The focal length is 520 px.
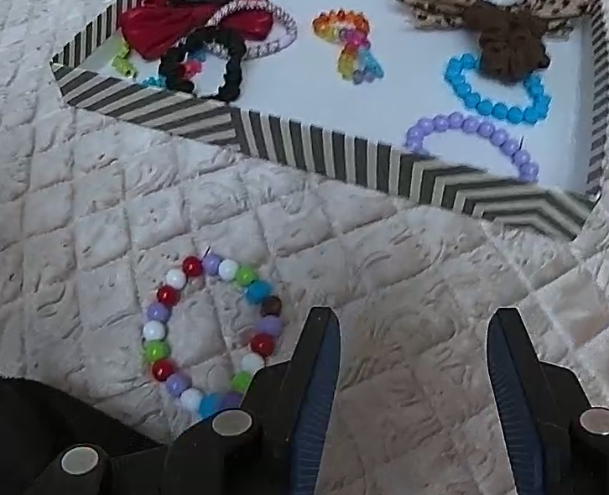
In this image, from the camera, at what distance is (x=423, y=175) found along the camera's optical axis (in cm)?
23.3

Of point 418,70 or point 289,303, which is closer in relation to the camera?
point 289,303

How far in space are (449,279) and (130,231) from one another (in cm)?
16.0

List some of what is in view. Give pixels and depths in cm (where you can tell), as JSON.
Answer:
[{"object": "black scrunchie", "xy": [202, 60], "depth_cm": 32.8}, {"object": "blue bracelet", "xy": [491, 94]}, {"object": "rainbow bracelet", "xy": [351, 39]}, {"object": "red bow", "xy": [157, 18], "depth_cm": 33.2}, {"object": "striped tray", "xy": [317, 144], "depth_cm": 24.6}, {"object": "multicoloured bead bracelet", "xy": [159, 314]}]

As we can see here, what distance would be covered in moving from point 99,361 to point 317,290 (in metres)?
0.105

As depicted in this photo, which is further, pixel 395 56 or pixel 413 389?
pixel 395 56

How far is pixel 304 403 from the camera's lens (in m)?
0.092

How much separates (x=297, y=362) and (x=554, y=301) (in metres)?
0.160

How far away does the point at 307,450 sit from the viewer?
86mm

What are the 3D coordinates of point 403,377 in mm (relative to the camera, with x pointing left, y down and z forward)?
(-39, 53, 203)

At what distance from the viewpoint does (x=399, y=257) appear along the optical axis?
23.7 cm

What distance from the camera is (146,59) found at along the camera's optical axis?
332 mm

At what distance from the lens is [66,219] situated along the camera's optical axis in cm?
26.4

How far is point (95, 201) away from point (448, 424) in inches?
8.26

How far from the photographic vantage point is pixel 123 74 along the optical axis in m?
0.327

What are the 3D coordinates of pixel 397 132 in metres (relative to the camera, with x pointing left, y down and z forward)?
(-0.051, -0.064, 0.280)

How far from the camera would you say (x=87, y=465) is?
75 mm

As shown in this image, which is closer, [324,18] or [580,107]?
[580,107]
